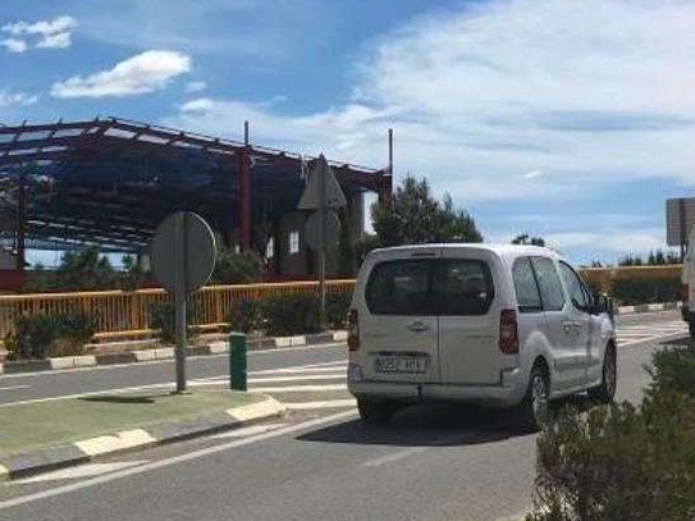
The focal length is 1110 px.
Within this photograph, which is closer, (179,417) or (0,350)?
(179,417)

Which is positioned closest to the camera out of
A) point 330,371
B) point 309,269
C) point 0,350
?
point 330,371

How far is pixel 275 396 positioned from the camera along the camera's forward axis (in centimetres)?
1400

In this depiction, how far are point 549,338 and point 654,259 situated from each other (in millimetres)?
37618

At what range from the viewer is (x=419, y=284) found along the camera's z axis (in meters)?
11.1

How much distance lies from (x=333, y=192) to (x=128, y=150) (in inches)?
1044

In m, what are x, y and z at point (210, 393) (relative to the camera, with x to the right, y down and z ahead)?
(-1.63, 1.58, 13.14)

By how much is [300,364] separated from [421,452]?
29.0 ft

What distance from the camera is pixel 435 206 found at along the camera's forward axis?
5061cm

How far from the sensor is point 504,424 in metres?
11.4

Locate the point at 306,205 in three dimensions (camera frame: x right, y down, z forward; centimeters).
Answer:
(-83, -111, 2244)

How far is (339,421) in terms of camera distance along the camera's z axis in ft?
39.0

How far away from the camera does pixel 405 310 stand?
436 inches

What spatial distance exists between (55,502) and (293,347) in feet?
49.8

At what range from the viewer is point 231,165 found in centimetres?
5286

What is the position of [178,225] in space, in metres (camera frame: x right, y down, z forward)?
(-1.97, -0.40, 12.87)

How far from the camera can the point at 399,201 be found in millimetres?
50116

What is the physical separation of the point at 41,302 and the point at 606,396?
38.4 feet

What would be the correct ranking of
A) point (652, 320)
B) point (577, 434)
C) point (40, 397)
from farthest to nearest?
point (652, 320) > point (40, 397) > point (577, 434)

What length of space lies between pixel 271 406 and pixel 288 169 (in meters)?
43.2

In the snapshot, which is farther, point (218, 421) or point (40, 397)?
point (40, 397)

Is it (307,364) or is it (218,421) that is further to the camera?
(307,364)

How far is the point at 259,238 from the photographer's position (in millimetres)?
74198
